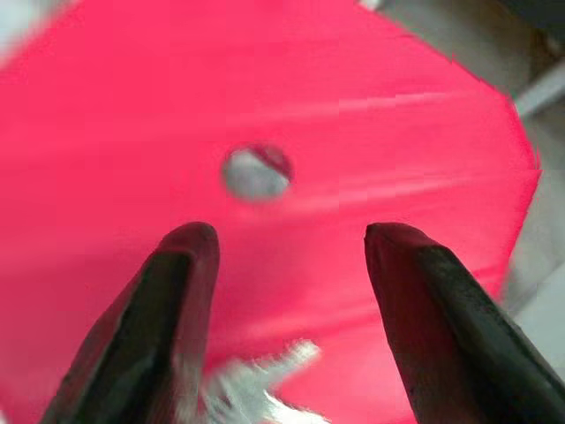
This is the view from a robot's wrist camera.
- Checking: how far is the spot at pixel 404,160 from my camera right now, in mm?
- About 174mm
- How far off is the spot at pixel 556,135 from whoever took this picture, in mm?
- About 793mm
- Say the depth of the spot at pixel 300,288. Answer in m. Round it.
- About 0.14m
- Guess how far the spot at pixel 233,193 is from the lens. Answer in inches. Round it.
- About 6in
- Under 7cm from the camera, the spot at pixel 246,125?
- No
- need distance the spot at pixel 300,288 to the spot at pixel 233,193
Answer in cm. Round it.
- About 5cm
